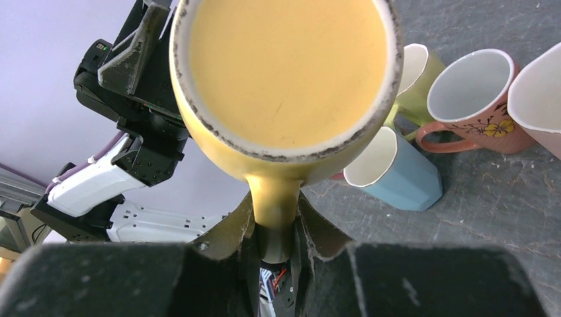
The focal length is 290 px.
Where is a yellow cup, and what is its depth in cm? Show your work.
Location: (423, 66)
Endpoints: (409, 120), (428, 48)
Size in pixels = √((428 − 409)² + (120 − 48)²) = 74 px
Real size ≈ 9.0 cm
Distance = focal length × real size ÷ size in pixels = 290 × 9.0 ÷ 74 = 35.3 cm
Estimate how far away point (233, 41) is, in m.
0.070
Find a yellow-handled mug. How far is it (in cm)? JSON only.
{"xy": [285, 69], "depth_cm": 7.0}
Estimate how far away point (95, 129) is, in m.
0.700
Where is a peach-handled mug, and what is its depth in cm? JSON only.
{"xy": [468, 92], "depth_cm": 31.2}
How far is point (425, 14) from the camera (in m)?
0.558
